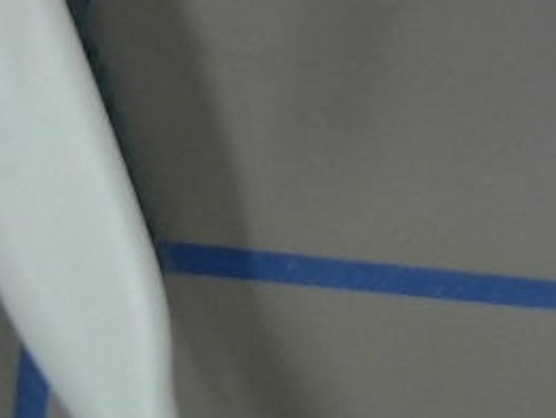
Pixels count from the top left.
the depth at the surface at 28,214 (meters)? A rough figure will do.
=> 0.22
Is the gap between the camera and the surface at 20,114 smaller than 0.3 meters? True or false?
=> True.
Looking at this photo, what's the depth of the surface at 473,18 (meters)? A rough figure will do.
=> 0.27
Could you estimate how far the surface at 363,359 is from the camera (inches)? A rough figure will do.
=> 12
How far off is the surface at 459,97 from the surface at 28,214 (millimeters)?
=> 127
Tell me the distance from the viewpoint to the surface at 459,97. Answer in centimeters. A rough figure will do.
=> 28
